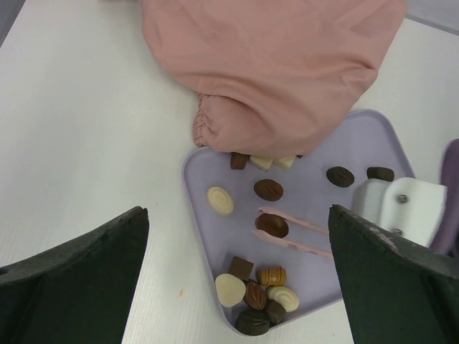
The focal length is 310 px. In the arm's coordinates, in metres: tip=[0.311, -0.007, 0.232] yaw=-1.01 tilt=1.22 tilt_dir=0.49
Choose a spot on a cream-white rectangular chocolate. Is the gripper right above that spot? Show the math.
Cream-white rectangular chocolate: at (262, 163)
Going straight down, the gripper lands at: (204, 250)
Gap right in the image ~ 0.067 m
Gap up in the image ~ 0.104 m
Image right, in the arm's axes = (cos(yaw), sin(yaw)) = (cos(-1.01), sin(-1.01)) = (0.532, -0.847)
Image up, in the arm's axes = (-sin(yaw), cos(yaw)) = (0.847, 0.532)
Move = gap right * image right + gap up * image up = 0.067 * (0.532, -0.847) + 0.104 * (0.847, 0.532) = (0.124, -0.001) m
New position = tip + move = (0.311, -0.007) + (0.124, -0.001) = (0.435, -0.008) m
Length of the move = sqrt(0.124**2 + (-0.001)**2) = 0.124 m
Lined up (within 0.02 m)? 0.124 >= 0.02, so no
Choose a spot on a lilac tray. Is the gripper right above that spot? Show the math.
Lilac tray: at (362, 146)
Going straight down, the gripper lands at: (204, 250)
Gap right in the image ~ 0.216 m
Gap up in the image ~ 0.144 m
Image right, in the arm's axes = (cos(yaw), sin(yaw)) = (cos(-1.01), sin(-1.01)) = (0.532, -0.847)
Image up, in the arm's axes = (-sin(yaw), cos(yaw)) = (0.847, 0.532)
Move = gap right * image right + gap up * image up = 0.216 * (0.532, -0.847) + 0.144 * (0.847, 0.532) = (0.237, -0.106) m
New position = tip + move = (0.311, -0.007) + (0.237, -0.106) = (0.548, -0.113) m
Length of the move = sqrt(0.237**2 + (-0.106)**2) = 0.260 m
Lined up (within 0.02 m)? 0.260 >= 0.02, so no
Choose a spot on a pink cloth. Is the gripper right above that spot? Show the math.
Pink cloth: at (277, 59)
Going straight down, the gripper lands at: (204, 250)
Gap right in the image ~ 0.083 m
Gap up in the image ~ 0.238 m
Image right, in the arm's axes = (cos(yaw), sin(yaw)) = (cos(-1.01), sin(-1.01)) = (0.532, -0.847)
Image up, in the arm's axes = (-sin(yaw), cos(yaw)) = (0.847, 0.532)
Move = gap right * image right + gap up * image up = 0.083 * (0.532, -0.847) + 0.238 * (0.847, 0.532) = (0.246, 0.056) m
New position = tip + move = (0.311, -0.007) + (0.246, 0.056) = (0.557, 0.049) m
Length of the move = sqrt(0.246**2 + 0.056**2) = 0.252 m
Lined up (within 0.02 m)? 0.252 >= 0.02, so no
